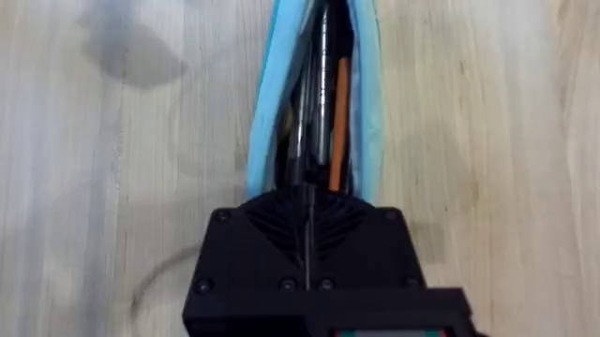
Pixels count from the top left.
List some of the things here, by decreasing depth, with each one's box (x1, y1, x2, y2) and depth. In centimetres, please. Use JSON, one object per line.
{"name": "orange pencil", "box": [329, 58, 350, 191], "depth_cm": 24.3}
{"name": "light blue pencil case", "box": [247, 0, 382, 202], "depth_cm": 20.7}

